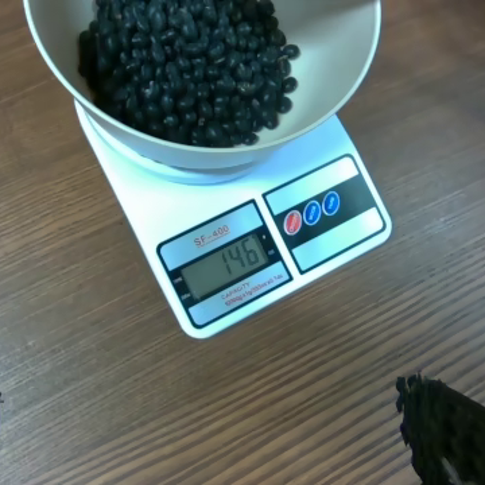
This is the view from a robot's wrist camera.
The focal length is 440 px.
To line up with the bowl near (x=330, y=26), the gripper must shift right.
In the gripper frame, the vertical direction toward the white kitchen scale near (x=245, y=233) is down.
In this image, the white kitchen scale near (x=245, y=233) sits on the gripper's right.
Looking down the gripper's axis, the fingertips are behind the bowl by 20.5 cm.
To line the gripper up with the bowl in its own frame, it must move 7.4 cm up.
